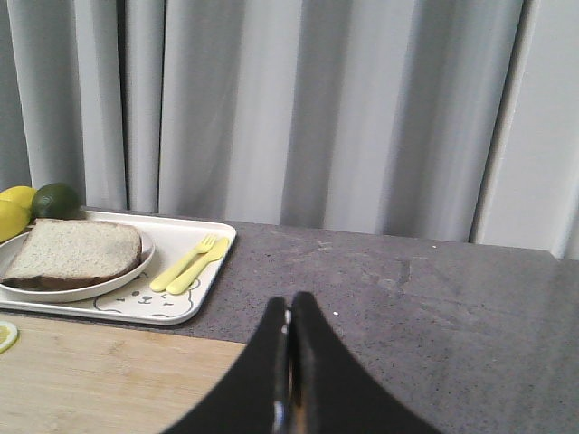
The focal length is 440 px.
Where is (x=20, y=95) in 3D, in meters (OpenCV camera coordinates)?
(-0.439, -0.184, 0.741)

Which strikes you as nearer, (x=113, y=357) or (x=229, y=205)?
(x=113, y=357)

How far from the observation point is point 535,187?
70.4 cm

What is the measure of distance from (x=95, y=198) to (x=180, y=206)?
153 millimetres

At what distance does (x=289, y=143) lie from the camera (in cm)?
73.3

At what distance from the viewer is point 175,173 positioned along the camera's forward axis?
2.508ft

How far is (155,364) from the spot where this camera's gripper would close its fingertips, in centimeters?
34.5

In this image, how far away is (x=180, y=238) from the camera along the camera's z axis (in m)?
0.698

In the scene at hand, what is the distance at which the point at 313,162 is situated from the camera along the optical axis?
0.776 m

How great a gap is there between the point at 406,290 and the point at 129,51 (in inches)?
21.63

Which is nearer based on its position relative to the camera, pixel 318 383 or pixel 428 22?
pixel 318 383

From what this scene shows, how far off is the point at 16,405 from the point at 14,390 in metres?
0.019

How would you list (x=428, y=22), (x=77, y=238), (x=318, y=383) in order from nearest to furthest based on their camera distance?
(x=318, y=383) → (x=77, y=238) → (x=428, y=22)

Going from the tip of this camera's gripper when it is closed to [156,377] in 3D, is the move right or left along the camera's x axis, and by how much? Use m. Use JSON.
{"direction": "left", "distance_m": 0.119}

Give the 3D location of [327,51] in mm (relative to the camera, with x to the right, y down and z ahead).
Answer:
(65, -245, 707)

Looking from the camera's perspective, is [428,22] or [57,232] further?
[428,22]

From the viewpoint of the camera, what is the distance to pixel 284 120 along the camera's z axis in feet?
2.368

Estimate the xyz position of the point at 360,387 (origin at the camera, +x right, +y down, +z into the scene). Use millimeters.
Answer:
(12, 29, 73)

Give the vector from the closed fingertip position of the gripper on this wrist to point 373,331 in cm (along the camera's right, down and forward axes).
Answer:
(9.6, 11.1, 39.4)

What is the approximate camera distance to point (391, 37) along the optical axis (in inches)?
26.57

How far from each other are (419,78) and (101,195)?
0.570 meters

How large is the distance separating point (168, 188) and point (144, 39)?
24.2cm

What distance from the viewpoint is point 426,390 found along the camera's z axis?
430 mm

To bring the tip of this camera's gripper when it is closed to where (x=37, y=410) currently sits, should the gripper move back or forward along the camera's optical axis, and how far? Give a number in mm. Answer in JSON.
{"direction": "forward", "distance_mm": 243}

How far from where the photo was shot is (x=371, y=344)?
49.0cm

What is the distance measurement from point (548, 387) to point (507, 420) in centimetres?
7.6

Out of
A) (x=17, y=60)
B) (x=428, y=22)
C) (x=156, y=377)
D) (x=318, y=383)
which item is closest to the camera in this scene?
(x=318, y=383)
